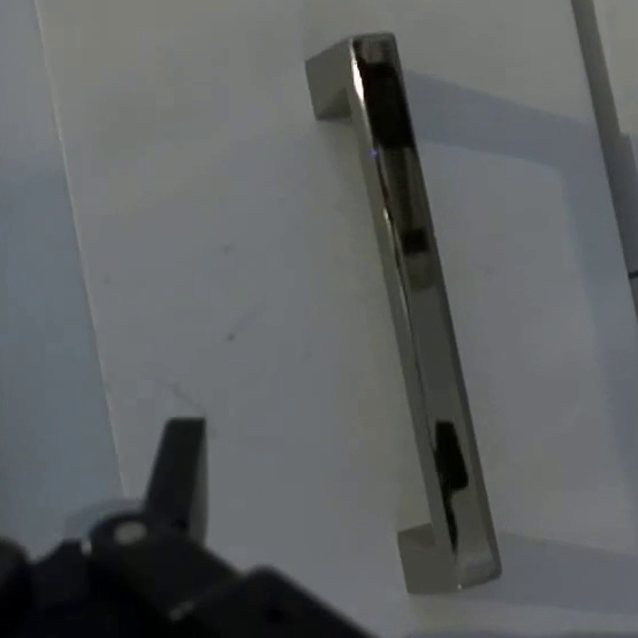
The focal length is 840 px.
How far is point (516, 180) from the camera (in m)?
0.247
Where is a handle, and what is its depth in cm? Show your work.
Pixel: (355, 77)
Opposite edges: (348, 38), (456, 588)
Apparent size = sqrt((456 - 348)^2 + (588 - 38)^2) = 561 px
True size: about 13.9 cm
Depth = focal length * true size / apparent size = 840 * 13.9 / 561 = 20.8 cm
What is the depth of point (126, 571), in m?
0.107
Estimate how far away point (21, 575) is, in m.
0.106
